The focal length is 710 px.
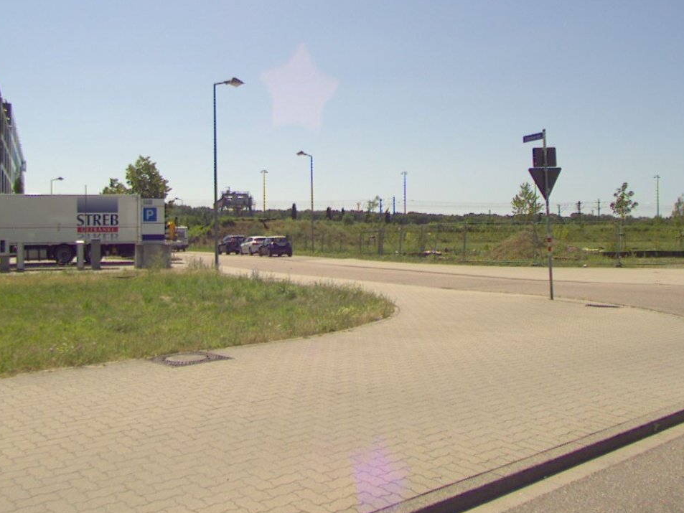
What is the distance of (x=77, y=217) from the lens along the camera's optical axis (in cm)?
3326

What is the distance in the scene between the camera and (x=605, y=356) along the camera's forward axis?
8.64 metres

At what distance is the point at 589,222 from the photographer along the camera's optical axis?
32.9 m

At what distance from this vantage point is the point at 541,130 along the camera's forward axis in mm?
17085

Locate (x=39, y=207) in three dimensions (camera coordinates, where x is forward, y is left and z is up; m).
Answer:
(32.59, 14.29, 2.22)

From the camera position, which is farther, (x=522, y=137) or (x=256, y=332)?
(x=522, y=137)

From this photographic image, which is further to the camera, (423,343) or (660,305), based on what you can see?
(660,305)

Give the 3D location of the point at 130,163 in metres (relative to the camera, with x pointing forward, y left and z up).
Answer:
(39.99, 12.20, 5.10)

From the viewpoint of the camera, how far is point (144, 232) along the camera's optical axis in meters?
30.5

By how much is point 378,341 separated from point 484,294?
920 centimetres

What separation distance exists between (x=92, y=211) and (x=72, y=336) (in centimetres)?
2593

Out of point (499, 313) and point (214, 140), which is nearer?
point (499, 313)

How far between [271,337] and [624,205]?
5881 cm

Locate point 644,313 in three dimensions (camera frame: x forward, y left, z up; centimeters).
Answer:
(1352, -546, -100)

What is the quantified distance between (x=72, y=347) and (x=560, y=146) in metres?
13.0

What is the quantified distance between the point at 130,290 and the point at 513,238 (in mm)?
27390

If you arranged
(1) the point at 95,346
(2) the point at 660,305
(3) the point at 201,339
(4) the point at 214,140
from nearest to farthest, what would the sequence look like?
1. (1) the point at 95,346
2. (3) the point at 201,339
3. (2) the point at 660,305
4. (4) the point at 214,140

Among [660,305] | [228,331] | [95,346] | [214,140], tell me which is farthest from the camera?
[214,140]

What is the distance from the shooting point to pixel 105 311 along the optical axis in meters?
12.8

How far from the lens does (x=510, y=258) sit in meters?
34.8

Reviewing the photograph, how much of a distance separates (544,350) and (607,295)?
928 centimetres

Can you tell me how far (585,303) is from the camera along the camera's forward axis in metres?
15.4

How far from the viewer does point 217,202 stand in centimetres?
2726
